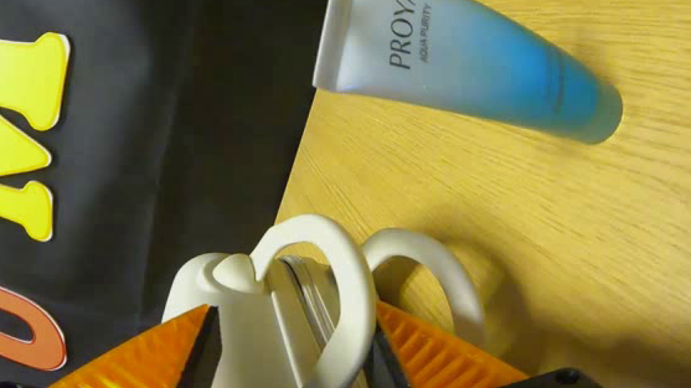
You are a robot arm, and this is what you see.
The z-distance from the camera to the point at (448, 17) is 91 millimeters.
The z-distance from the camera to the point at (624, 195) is 129 millimeters.
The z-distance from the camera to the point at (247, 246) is 523 millimeters.
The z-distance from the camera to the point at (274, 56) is 430 millimeters.
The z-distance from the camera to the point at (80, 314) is 503 millimeters.
